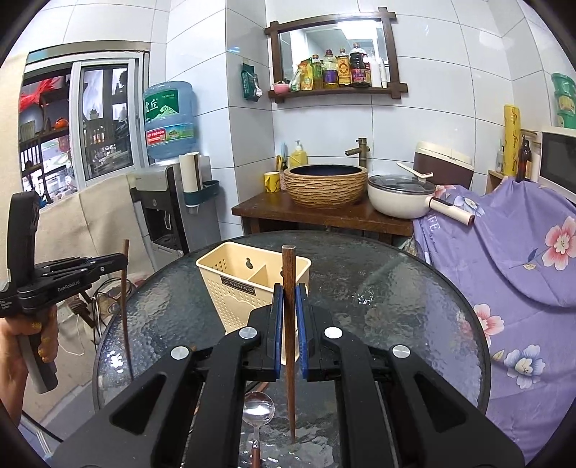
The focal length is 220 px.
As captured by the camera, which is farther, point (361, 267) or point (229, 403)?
point (361, 267)

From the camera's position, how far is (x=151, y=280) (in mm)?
502

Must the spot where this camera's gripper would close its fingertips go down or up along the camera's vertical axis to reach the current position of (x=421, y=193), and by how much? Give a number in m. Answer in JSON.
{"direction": "up", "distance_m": 0.173}

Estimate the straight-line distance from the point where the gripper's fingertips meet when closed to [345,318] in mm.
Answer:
290

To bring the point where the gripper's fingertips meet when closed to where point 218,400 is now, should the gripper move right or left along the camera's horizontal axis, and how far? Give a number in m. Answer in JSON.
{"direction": "left", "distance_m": 0.020}

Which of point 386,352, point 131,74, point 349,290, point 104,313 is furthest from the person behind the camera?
point 131,74

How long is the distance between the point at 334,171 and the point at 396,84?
23.38 inches

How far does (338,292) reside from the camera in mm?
443

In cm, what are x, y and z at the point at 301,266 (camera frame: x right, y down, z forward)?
(1.8, 4.3, 27.4)

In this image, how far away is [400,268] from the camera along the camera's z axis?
1.624 feet

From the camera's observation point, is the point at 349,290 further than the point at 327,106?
No

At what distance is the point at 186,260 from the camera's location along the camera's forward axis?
59.7 centimetres

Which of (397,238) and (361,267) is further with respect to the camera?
(397,238)

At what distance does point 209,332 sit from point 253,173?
945mm

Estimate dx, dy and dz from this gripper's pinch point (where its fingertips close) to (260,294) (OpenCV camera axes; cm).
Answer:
(-3.1, 3.2, 10.8)

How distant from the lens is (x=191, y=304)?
1.398ft

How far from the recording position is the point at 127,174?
0.931 metres

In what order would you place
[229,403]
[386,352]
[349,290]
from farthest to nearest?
[349,290] → [386,352] → [229,403]

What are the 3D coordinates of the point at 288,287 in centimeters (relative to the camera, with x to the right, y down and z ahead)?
(0.0, 2.9, 11.3)

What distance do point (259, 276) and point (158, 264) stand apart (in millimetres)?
1131

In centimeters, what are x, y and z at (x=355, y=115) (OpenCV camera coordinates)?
(36.6, -62.7, 103.0)

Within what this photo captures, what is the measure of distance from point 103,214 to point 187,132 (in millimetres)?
596

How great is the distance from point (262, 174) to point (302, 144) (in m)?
0.293

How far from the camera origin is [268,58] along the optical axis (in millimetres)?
1056

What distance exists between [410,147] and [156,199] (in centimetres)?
130.6

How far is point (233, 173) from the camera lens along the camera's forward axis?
1026 mm

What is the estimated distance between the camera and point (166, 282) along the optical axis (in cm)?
49.7
